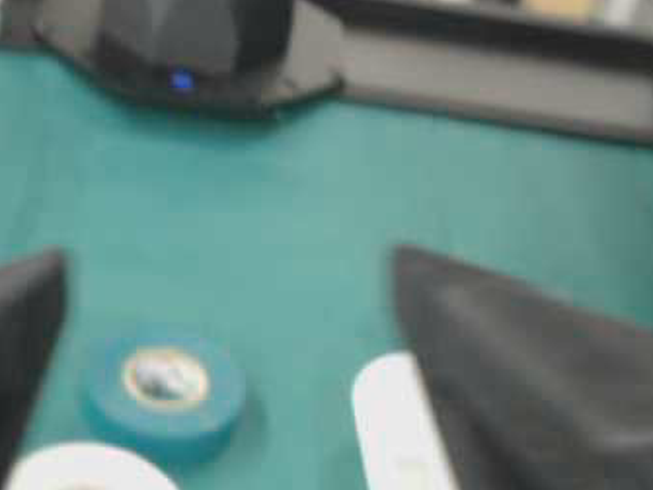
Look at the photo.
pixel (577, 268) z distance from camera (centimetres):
71
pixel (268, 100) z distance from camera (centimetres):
75
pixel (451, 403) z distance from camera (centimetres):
14
